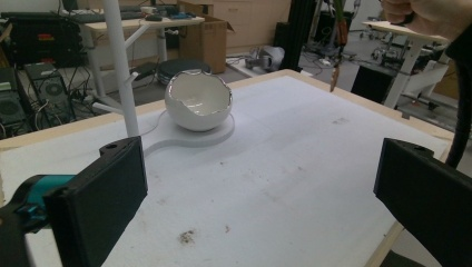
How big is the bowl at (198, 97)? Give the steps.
Actual size ≈ 13.2 cm
Edge pixels: (165, 101), (232, 101)
Apparent size = 232 - 165 = 67 px
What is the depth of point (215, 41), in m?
2.43
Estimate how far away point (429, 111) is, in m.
2.23
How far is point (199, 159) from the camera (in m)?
0.45
